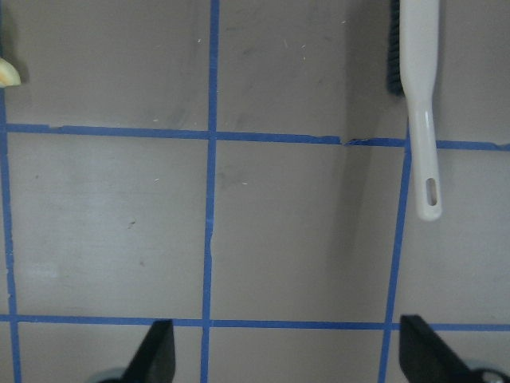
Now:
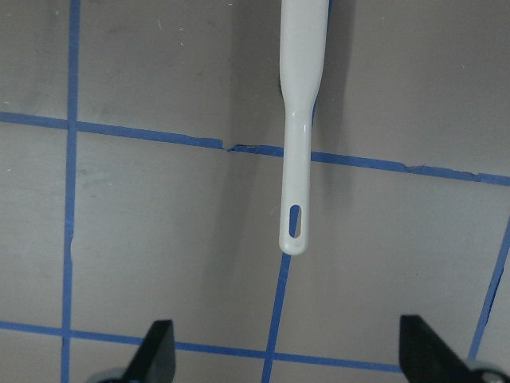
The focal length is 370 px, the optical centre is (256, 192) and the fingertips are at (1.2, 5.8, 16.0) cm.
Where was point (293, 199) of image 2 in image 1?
[427, 174]
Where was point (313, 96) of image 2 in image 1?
[432, 89]
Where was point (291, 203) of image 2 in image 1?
[426, 177]
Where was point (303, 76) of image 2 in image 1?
[422, 72]
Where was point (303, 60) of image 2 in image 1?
[421, 60]
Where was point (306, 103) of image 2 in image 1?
[427, 94]
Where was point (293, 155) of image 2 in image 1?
[421, 137]
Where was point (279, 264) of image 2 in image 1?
[393, 241]
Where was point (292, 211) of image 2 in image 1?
[427, 183]
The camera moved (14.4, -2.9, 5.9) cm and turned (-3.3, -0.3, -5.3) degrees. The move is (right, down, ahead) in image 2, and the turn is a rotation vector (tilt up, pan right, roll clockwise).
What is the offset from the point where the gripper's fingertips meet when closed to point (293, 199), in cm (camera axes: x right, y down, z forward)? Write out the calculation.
Same point in image 1: (427, 174)
Lens distortion: small
Without the rotation = (427, 174) rotated by (3.3, 0.3, 5.3) degrees = (432, 169)
Parallax in x = 432 - 293 = 139 px
Pixels from centre = 432 - 256 = 176 px
Depth = (focal length · move right - pixels from centre · move ahead) / parallax = (370 · 14.4 - 176 · 5.9) / 139 = (5328 - 1038.4) / 139 = 4289.6 / 139 = 30.9 cm
Right of the camera = (x - centre x) · depth / focal length = (293 - 256) · 30.9 / 370 = 3.1 cm
Down from the camera = (y - centre y) · depth / focal length = (199 - 192) · 30.9 / 370 = 0.6 cm
Offset = (right, down, depth) - fingertips = (3.1, 0.6, 30.9) - (1.2, 5.8, 16.0) = (1.9, -5.2, 14.9) cm
Would the fingertips close on that exact spot? no
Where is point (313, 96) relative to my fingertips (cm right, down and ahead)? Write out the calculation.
Same point in image 1: (432, 89)
Lens distortion: small
Without the rotation = (432, 89) rotated by (3.3, 0.3, 5.3) degrees = (447, 83)
Parallax in x = 447 - 313 = 134 px
Pixels from centre = 447 - 256 = 191 px
Depth = (focal length · move right - pixels from centre · move ahead) / parallax = (370 · 14.4 - 191 · 5.9) / 134 = (5328 - 1126.9) / 134 = 4201.1 / 134 = 31.4 cm
Right of the camera = (x - centre x) · depth / focal length = (313 - 256) · 31.4 / 370 = 4.8 cm
Down from the camera = (y - centre y) · depth / focal length = (96 - 192) · 31.4 / 370 = -8.1 cm
Offset = (right, down, depth) - fingertips = (4.8, -8.1, 31.4) - (1.2, 5.8, 16.0) = (3.6, -13.9, 15.4) cm
Would the fingertips close on that exact spot? no
